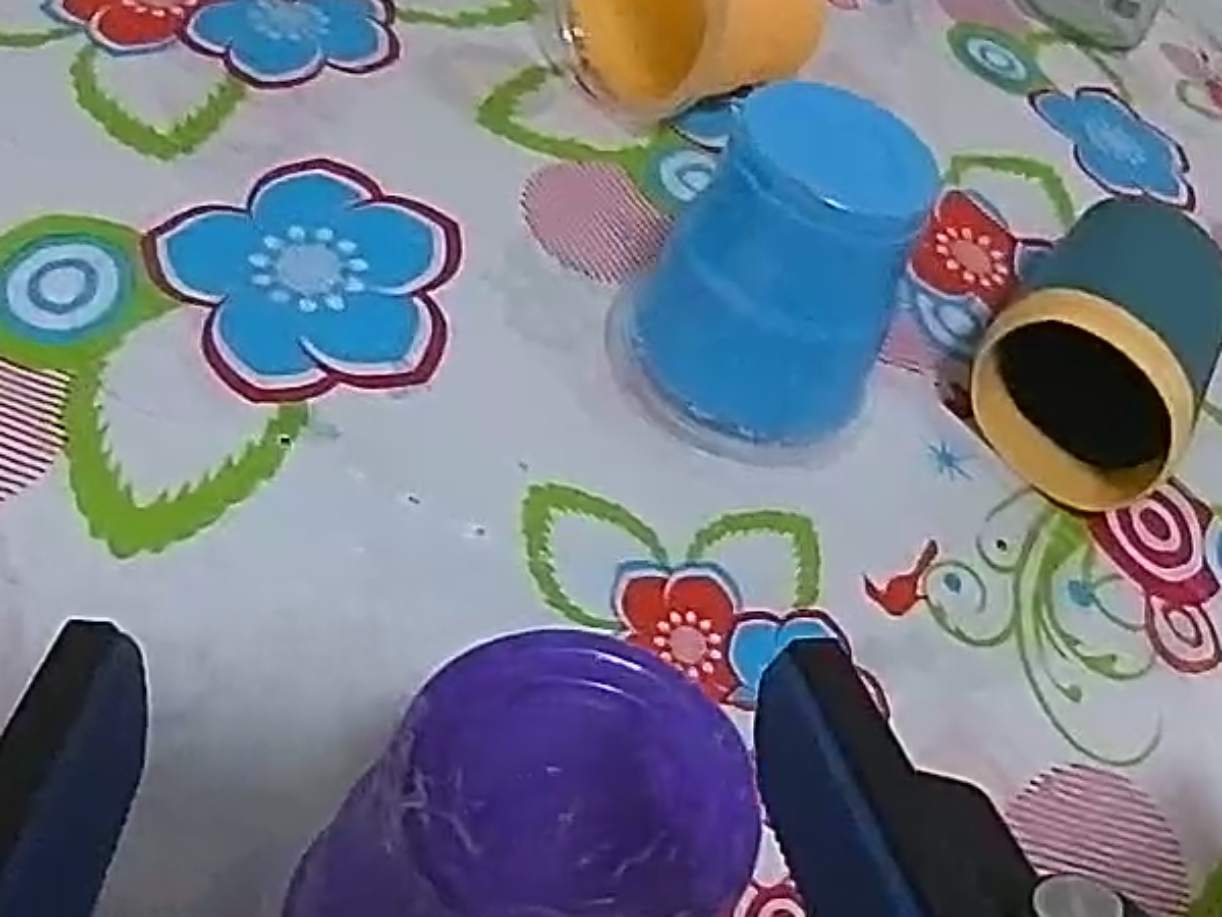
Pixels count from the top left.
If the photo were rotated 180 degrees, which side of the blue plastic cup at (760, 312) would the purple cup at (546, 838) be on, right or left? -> right
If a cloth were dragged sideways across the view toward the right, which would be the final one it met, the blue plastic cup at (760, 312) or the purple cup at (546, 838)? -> the blue plastic cup
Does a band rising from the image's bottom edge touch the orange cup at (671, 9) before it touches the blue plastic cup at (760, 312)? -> no
